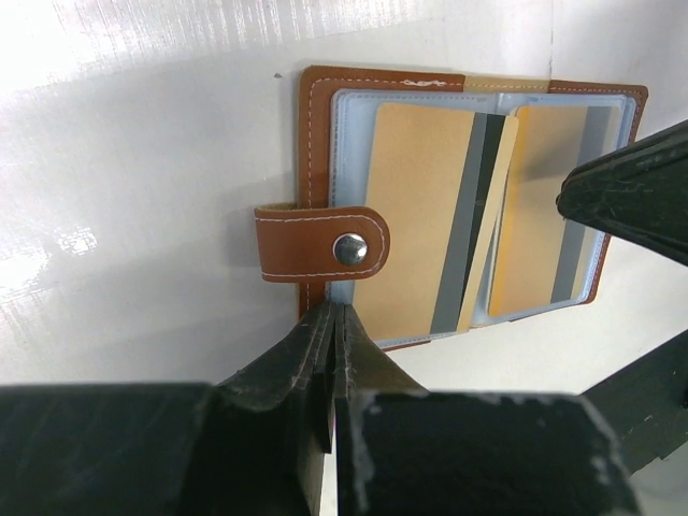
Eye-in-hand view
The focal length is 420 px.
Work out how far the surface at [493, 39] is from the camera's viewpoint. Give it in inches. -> The surface at [493, 39] sits about 5.6 inches away.
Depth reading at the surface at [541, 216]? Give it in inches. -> Depth: 6.8 inches.
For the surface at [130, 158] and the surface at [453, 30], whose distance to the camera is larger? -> The surface at [453, 30] is more distant.
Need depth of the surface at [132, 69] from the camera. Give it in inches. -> The depth is 4.1 inches.
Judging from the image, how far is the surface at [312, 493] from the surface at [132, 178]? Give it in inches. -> 3.6 inches or so.
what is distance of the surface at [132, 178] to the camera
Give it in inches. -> Depth: 4.5 inches.
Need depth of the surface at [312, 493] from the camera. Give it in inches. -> 3.2 inches from the camera.
